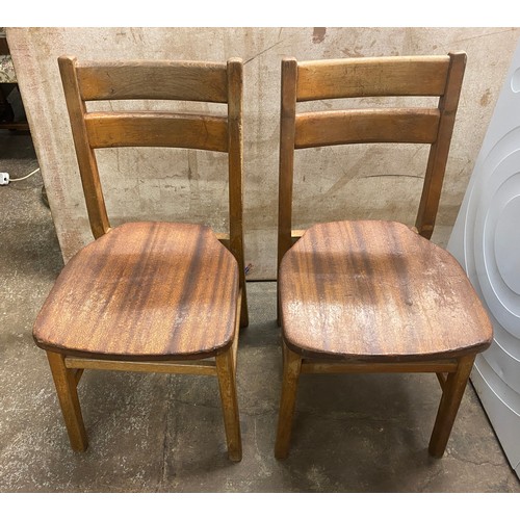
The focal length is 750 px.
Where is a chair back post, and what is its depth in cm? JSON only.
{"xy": [235, 171], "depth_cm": 165.4}
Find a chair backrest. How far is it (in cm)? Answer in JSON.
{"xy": [156, 123], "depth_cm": 164.9}
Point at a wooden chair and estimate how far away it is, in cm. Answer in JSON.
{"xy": [149, 260], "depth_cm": 168.5}
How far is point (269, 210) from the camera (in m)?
2.109
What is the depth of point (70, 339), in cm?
150.9
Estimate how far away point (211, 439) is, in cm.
182.0
